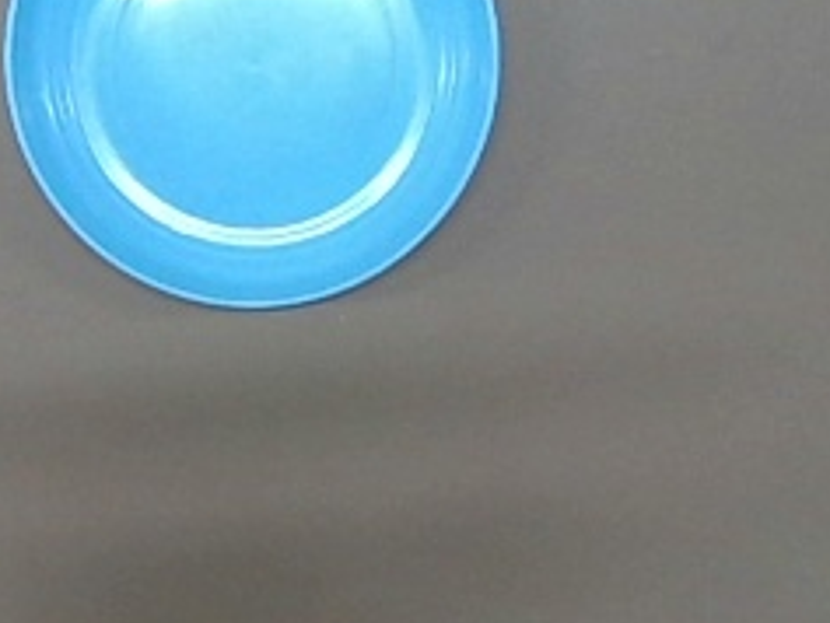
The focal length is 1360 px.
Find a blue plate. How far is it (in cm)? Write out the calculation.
Location: (250, 33)
Opposite edges: (8, 57), (499, 57)
Span in the image = 499 - 8 = 491 px
Actual span ≈ 19.7 cm
Distance from the camera = focal length · actual span / span in the image = 1360 · 19.7 / 491 = 54.6 cm
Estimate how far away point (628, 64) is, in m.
0.57
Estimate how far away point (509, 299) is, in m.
0.58
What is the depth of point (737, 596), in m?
0.60
